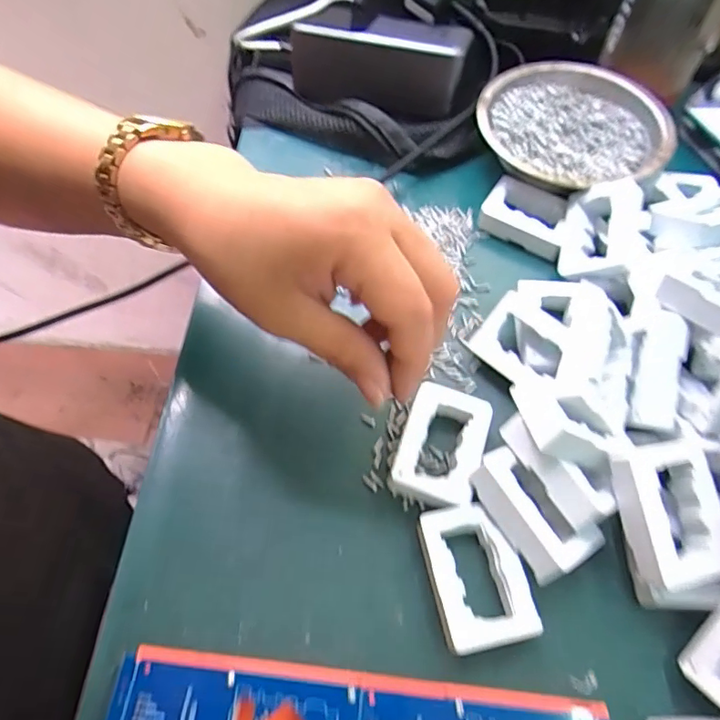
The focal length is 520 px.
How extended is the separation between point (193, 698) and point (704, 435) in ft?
0.799

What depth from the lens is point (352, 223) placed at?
179 millimetres

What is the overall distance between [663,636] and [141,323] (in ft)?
3.418

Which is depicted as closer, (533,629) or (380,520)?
(533,629)

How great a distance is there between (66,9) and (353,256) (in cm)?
60.4

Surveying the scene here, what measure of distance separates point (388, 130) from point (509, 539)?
11.11 inches

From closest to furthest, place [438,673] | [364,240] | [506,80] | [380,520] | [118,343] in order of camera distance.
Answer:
[364,240], [438,673], [380,520], [506,80], [118,343]

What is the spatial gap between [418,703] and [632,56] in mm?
444

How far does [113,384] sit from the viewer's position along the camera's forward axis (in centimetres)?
122.3

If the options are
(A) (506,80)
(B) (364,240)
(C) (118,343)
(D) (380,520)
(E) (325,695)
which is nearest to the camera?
(B) (364,240)

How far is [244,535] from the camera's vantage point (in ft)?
0.827

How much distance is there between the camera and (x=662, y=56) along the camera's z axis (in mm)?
388

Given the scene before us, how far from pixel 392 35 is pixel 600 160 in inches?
6.68

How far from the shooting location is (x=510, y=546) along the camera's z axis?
0.233 meters

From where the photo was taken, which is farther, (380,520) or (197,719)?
(380,520)

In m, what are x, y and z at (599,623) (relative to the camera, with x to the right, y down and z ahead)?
(0.107, 0.118, 0.234)

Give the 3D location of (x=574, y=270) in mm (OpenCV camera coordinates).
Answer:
(129, -54, 315)

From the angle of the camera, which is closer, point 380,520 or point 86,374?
point 380,520

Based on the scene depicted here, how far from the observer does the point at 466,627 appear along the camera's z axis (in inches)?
8.64

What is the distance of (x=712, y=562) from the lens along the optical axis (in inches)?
8.63

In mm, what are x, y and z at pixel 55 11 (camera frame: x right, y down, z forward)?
(-331, -378, 567)

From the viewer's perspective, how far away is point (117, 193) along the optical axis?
227mm

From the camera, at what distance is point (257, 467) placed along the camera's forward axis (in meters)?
0.271
